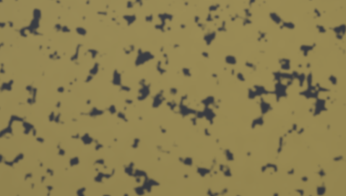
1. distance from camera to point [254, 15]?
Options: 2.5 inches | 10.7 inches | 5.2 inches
5.2 inches
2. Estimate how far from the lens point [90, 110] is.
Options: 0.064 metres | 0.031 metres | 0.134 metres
0.134 metres
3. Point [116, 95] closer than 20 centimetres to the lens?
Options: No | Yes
Yes
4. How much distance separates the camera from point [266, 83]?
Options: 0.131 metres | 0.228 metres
0.131 metres
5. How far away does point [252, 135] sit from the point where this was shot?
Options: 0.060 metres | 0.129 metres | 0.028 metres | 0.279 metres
0.129 metres
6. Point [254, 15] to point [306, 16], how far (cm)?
1.6 centimetres
